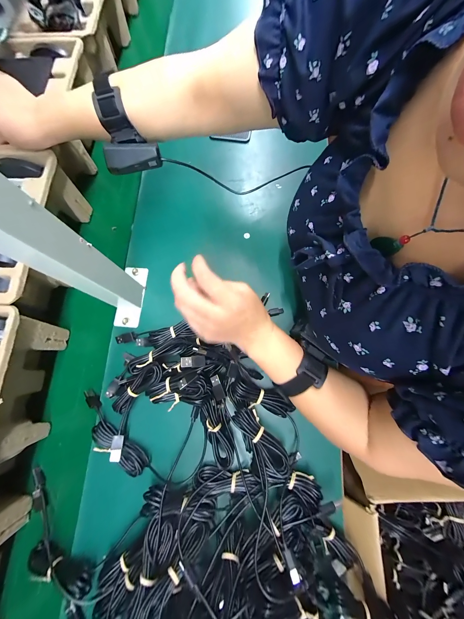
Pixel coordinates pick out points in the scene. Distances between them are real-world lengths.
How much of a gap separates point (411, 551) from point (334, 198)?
0.57 metres

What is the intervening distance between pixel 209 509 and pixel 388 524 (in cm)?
29.0

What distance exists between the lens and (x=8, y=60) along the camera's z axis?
0.36m

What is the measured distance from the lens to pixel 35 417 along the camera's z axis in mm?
337

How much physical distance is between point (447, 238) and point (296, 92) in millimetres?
181

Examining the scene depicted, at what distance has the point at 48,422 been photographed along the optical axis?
1.099ft

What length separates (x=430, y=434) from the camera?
17.9cm

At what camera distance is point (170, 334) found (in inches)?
13.25

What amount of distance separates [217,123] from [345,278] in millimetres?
247

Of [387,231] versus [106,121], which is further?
[106,121]

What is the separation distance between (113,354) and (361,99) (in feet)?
1.35

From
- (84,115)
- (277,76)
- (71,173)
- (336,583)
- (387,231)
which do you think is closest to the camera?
(387,231)

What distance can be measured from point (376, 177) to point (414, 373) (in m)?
0.16

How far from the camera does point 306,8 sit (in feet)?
0.56

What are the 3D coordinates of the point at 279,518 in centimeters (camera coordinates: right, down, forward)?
(5.4, 23.8, 25.7)

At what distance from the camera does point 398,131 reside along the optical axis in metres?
0.16

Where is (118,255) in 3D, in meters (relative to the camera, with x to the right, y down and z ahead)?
(-0.214, -0.101, 0.424)

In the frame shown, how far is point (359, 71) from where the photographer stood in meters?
0.17

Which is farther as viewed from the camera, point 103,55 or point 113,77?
point 103,55

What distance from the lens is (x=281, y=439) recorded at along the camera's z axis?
0.32m

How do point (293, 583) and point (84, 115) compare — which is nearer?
point (293, 583)

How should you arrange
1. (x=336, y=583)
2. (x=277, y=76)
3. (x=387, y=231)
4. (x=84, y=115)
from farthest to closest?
(x=84, y=115) > (x=336, y=583) > (x=277, y=76) > (x=387, y=231)

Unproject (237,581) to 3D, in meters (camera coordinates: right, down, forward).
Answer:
(0.006, 0.278, 0.230)
